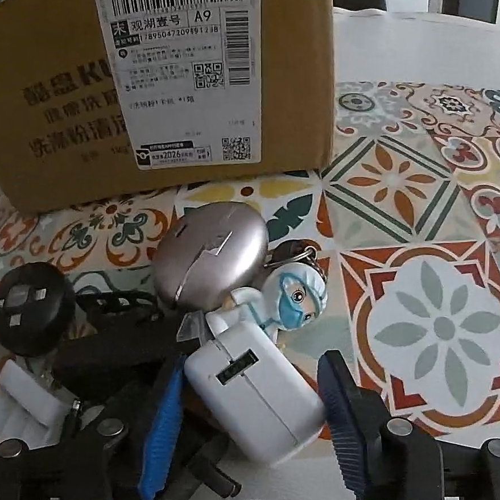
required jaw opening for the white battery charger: 2.9 cm.
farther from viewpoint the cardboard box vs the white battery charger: The cardboard box.
